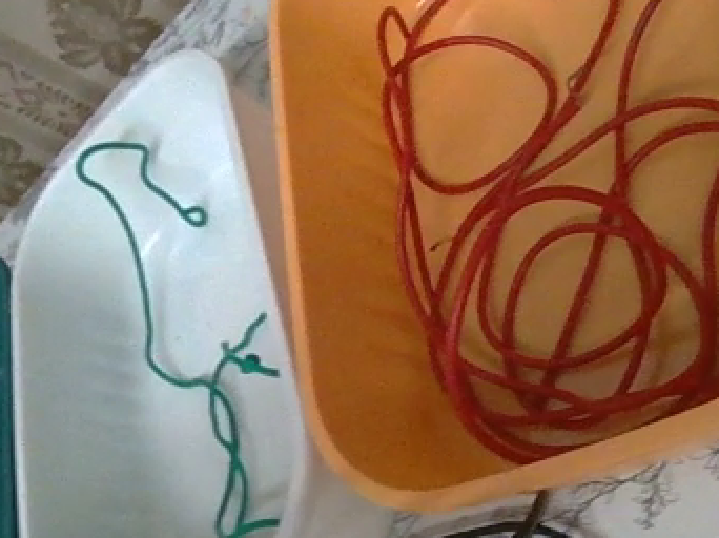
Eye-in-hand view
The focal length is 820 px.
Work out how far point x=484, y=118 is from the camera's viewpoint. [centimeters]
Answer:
Point x=484, y=118 sits about 31.9 cm away.
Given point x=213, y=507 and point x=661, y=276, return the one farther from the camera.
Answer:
Point x=213, y=507 lies farther out.
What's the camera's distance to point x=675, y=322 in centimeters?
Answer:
24.1 cm.
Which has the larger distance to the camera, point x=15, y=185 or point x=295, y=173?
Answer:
The more distant is point x=15, y=185.
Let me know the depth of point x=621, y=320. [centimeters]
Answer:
25.4 cm, roughly.
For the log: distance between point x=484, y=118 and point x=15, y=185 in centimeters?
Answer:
The distance is about 41.2 cm.
